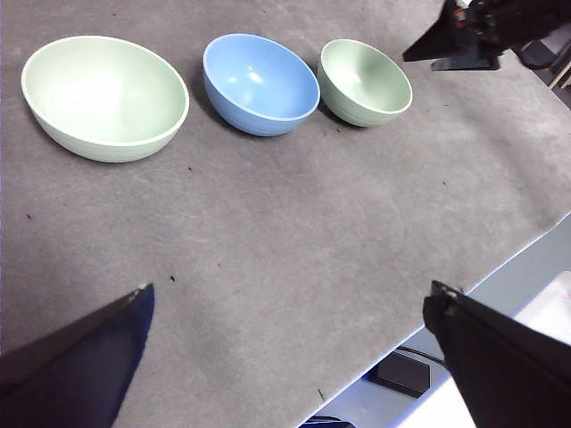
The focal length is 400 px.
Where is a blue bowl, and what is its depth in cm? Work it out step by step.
Position in the image: (262, 88)
Edges: (214, 40), (298, 124)
Size in the image = √((298 − 214)² + (124 − 40)²) = 119 px
Physical size ≈ 13.7 cm
Distance = focal length × physical size / size in the image = 400 × 13.7 / 119 = 46.1 cm
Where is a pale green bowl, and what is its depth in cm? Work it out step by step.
Position in the image: (366, 88)
Edges: (323, 47), (393, 117)
Size in the image = √((393 − 323)² + (117 − 47)²) = 99 px
Physical size ≈ 13.6 cm
Distance = focal length × physical size / size in the image = 400 × 13.6 / 99 = 54.9 cm
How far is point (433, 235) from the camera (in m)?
0.495
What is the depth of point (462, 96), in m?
0.715
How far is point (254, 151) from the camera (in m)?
0.463
